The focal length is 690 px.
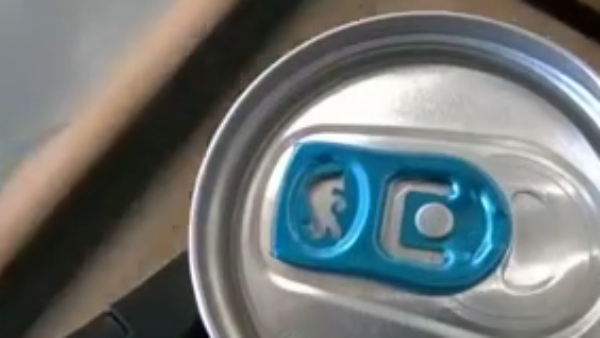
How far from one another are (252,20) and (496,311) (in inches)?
7.58

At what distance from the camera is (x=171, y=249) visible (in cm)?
23.0

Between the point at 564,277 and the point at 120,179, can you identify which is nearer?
the point at 564,277

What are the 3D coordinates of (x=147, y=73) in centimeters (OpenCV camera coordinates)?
(-5.1, -3.3, 23.7)

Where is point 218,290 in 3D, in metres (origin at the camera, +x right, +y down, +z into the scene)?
(-0.009, 0.013, 0.076)

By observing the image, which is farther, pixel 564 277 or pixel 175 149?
pixel 175 149

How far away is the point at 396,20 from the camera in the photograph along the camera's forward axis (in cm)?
8.3

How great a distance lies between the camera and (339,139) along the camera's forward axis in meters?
0.083

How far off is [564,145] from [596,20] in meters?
0.187

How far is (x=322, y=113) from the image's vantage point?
0.084m

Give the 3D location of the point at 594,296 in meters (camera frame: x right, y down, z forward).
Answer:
(0.031, 0.014, 0.072)

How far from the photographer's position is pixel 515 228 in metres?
0.076

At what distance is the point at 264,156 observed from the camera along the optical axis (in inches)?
3.24

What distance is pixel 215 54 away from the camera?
24.5 cm

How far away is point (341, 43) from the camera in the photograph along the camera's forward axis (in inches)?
3.29

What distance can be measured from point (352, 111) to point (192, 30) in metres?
0.168

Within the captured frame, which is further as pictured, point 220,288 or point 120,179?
point 120,179

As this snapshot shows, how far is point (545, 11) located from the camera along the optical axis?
0.245m

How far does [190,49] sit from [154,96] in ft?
0.068
